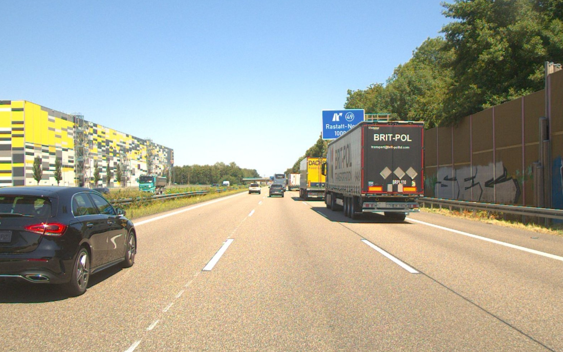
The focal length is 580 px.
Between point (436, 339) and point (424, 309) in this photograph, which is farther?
point (424, 309)

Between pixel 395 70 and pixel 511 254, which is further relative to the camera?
pixel 395 70

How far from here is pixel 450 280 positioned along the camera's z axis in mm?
9490

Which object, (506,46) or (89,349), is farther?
(506,46)

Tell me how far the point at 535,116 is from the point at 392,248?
727 inches

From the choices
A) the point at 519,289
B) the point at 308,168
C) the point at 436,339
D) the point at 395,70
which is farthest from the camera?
the point at 395,70

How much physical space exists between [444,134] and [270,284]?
3786 cm

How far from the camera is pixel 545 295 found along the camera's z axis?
8.20 metres

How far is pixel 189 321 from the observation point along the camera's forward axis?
6559 millimetres

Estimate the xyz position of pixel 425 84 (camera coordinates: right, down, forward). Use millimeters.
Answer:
(16204, -9810, 64952)

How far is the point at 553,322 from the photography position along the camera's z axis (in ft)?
21.5

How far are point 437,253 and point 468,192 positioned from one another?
90.4 feet

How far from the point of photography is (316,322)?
6.50 m

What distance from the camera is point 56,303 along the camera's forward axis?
24.5 ft

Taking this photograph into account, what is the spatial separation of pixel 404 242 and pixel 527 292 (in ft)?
23.9

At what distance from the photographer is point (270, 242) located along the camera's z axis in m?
15.6

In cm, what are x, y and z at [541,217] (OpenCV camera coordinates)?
(1095, 166, 2424)

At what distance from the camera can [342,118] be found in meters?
57.5

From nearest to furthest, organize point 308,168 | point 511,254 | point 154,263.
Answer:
point 154,263
point 511,254
point 308,168

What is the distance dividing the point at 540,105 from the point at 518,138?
2.89m

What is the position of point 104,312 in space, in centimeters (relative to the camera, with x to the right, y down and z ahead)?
(-210, 155, 692)

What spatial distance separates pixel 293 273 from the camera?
395 inches

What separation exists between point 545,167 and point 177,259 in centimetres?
1816
